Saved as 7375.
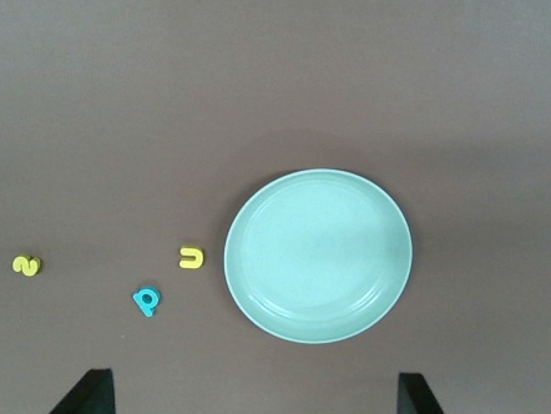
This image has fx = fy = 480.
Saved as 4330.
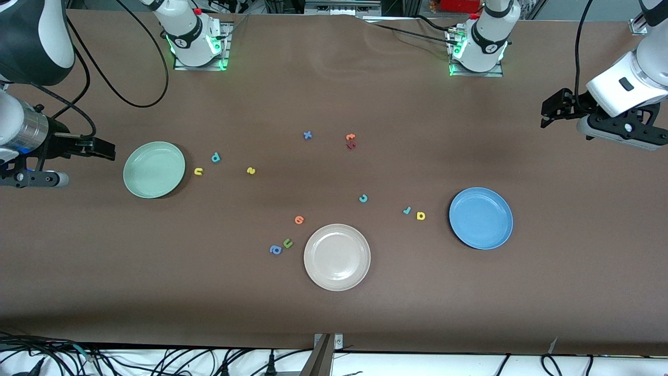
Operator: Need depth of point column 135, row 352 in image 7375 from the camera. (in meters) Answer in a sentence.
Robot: Point column 135, row 352 in image 7375 lies at roughly 0.558m from the camera.
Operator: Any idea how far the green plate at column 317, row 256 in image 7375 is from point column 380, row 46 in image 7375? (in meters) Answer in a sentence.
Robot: The real-world distance between the green plate at column 317, row 256 in image 7375 and point column 380, row 46 in image 7375 is approximately 0.226m.
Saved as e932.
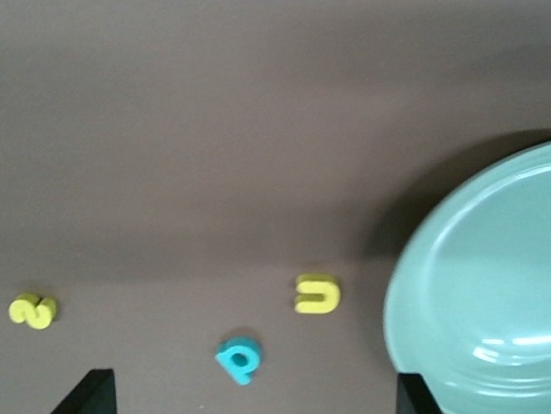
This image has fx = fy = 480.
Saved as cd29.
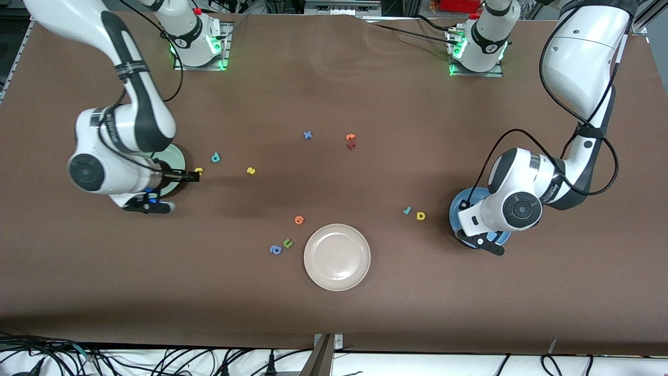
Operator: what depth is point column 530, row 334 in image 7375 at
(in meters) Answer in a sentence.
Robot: The distance from the camera to point column 530, row 334 in image 7375 comes out to 0.561m.
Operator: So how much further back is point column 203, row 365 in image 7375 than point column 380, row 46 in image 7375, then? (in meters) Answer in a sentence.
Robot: The depth gap between point column 380, row 46 in image 7375 and the farther point column 203, row 365 in image 7375 is 0.097m.
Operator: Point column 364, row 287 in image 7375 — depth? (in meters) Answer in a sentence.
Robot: Measured from the camera, point column 364, row 287 in image 7375 is 0.537m away.
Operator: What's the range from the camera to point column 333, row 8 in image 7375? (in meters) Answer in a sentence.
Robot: Point column 333, row 8 in image 7375 has a depth from the camera of 0.458m.
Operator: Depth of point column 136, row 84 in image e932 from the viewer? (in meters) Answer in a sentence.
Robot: The depth of point column 136, row 84 in image e932 is 0.237m.
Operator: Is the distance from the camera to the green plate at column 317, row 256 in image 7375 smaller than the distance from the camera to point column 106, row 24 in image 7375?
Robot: no
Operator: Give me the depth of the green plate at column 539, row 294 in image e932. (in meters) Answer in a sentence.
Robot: Measured from the camera, the green plate at column 539, row 294 in image e932 is 0.277m away.
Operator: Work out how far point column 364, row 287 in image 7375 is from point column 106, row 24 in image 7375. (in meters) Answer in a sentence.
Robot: From point column 364, row 287 in image 7375 to point column 106, row 24 in image 7375 it is 0.376m.
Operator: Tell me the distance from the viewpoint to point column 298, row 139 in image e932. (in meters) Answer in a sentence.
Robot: In camera coordinates, point column 298, row 139 in image e932 has a depth of 0.245m.
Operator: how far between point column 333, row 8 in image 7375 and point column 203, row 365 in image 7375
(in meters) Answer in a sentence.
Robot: Point column 333, row 8 in image 7375 and point column 203, row 365 in image 7375 sit about 0.415m from each other.
